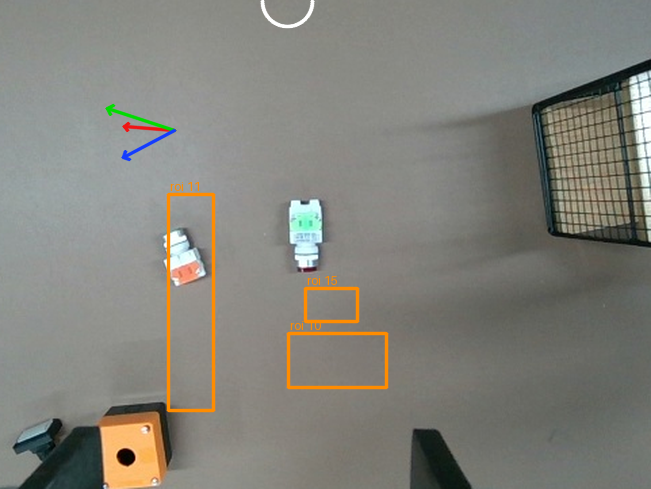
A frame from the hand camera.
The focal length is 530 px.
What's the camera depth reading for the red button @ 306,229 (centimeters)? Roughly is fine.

61cm

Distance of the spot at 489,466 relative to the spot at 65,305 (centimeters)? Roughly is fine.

57cm

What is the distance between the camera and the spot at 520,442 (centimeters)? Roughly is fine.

68cm

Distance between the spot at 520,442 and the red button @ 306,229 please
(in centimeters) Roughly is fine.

39cm

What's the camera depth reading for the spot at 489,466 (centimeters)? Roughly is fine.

68cm

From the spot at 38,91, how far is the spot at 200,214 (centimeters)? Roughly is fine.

24cm

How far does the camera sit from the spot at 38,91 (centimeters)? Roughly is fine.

60cm

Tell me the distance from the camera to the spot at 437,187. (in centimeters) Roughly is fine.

64cm

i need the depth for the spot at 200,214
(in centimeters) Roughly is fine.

62cm

